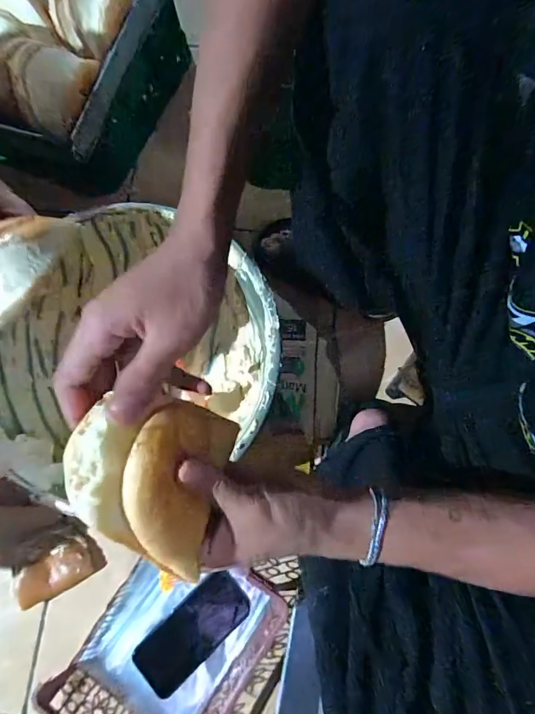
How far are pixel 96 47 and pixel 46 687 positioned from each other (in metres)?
0.878

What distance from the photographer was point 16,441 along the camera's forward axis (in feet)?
1.626

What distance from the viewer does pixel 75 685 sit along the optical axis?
560mm

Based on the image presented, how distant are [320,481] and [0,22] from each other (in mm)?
740

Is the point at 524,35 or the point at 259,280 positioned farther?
the point at 259,280

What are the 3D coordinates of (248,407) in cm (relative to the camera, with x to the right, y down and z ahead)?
(-2.8, 7.3, 57.1)

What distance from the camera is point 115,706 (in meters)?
0.567

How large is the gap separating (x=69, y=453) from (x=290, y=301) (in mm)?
525

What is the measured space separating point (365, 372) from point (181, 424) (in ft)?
1.563

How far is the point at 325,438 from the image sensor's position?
65.3 cm

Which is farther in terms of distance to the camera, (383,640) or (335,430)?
(335,430)

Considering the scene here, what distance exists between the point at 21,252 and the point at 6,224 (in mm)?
34

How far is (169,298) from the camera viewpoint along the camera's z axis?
9.04 inches

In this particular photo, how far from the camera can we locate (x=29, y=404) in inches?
22.80

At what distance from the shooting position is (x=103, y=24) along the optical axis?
1.742 feet

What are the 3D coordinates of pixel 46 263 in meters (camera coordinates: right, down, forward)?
(-0.221, -0.094, 0.392)

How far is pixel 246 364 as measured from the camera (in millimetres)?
631

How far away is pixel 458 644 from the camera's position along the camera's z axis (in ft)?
0.964

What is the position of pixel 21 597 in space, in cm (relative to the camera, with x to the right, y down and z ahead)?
(-36.2, 35.2, 57.6)

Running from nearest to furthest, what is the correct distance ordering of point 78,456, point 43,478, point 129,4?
point 78,456 → point 43,478 → point 129,4

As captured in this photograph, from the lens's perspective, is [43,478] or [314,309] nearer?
[43,478]

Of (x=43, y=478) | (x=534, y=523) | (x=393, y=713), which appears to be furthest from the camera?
(x=43, y=478)

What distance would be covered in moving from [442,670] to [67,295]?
0.649 metres
